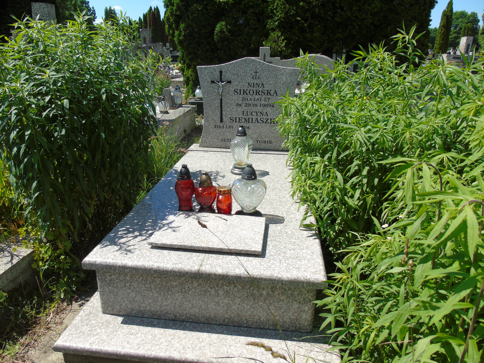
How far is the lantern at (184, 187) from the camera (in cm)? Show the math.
Opposite edges: (184, 164), (184, 210)
True size ≈ 24.0 cm
Apparent size = 210 - 164 = 46 px
Focal length ≈ 350 px
Depth = focal length * true size / apparent size = 350 * 24.0 / 46 = 182.6 cm
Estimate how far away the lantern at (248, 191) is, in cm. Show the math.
Opposite edges: (263, 181), (241, 209)
True size ≈ 18.6 cm
Apparent size = sqrt((263 - 241)^2 + (209 - 181)^2) = 36 px
Depth = focal length * true size / apparent size = 350 * 18.6 / 36 = 180.8 cm
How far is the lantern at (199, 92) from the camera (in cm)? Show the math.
Opposite edges: (198, 85), (201, 100)
True size ≈ 26.3 cm
Apparent size = sqrt((201 - 198)^2 + (100 - 85)^2) = 15 px
Depth = focal length * true size / apparent size = 350 * 26.3 / 15 = 613.7 cm
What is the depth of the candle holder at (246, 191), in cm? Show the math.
Opposite edges: (264, 181), (241, 210)
True size ≈ 18.7 cm
Apparent size = sqrt((264 - 241)^2 + (210 - 181)^2) = 37 px
Depth = focal length * true size / apparent size = 350 * 18.7 / 37 = 176.9 cm
